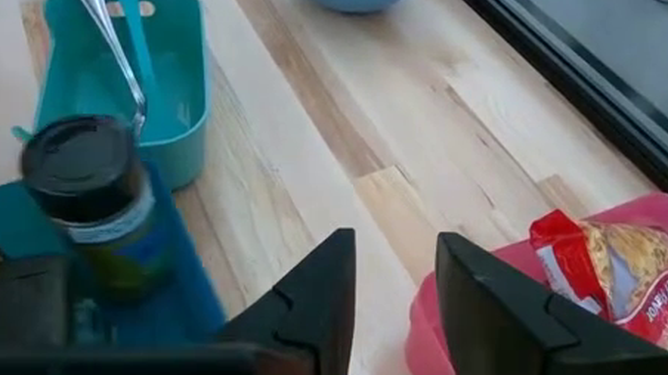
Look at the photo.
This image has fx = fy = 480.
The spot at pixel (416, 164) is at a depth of 36 centimeters.
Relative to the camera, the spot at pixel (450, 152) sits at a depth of 37 centimeters.
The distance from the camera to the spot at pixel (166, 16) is 37 centimeters.
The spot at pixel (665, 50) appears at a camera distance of 206 centimeters.
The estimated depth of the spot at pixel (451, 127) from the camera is 38 centimeters.
